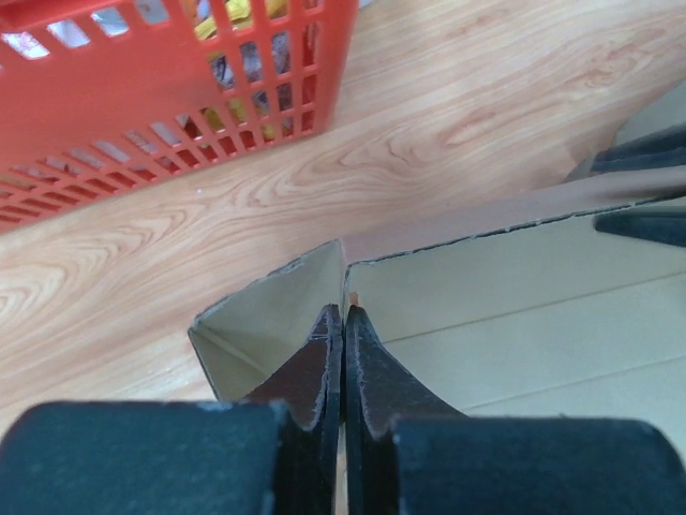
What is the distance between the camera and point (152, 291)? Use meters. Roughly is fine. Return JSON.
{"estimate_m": 0.35}
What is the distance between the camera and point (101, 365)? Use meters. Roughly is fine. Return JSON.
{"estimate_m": 0.34}
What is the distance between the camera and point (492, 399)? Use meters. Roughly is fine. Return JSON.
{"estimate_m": 0.33}
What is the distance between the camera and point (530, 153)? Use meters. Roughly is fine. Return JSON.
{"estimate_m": 0.36}
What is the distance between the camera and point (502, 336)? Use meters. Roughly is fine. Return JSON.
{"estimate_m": 0.33}
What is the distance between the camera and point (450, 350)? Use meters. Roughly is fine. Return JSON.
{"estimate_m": 0.32}
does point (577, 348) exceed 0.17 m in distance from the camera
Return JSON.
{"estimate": true}
